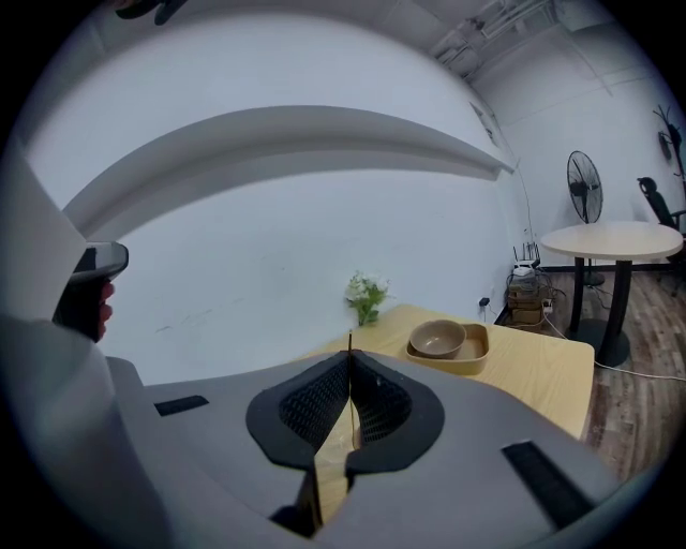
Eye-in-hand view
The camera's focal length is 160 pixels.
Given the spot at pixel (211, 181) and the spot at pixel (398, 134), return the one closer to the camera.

the spot at pixel (211, 181)

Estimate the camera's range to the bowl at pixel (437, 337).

around 0.322 metres

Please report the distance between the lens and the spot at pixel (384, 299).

around 0.604 metres

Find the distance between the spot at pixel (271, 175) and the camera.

around 0.452 metres

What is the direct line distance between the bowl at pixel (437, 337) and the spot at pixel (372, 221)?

around 0.442 metres

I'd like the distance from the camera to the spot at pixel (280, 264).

around 0.467 metres

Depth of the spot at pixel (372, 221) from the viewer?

around 0.588 metres

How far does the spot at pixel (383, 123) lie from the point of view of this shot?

around 0.489 metres

